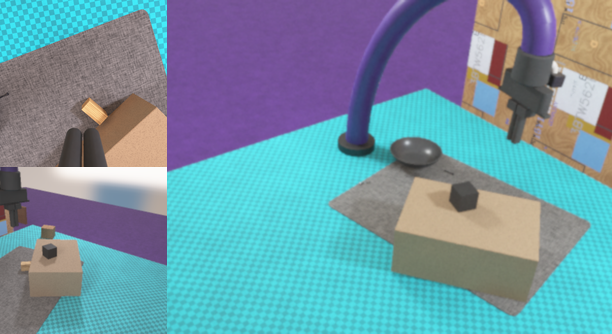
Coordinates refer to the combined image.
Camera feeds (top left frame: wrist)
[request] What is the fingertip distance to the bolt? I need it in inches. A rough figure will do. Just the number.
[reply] 9
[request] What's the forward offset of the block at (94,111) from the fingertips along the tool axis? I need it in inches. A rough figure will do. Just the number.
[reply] 6
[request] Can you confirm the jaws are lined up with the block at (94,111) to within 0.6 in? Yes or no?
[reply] no
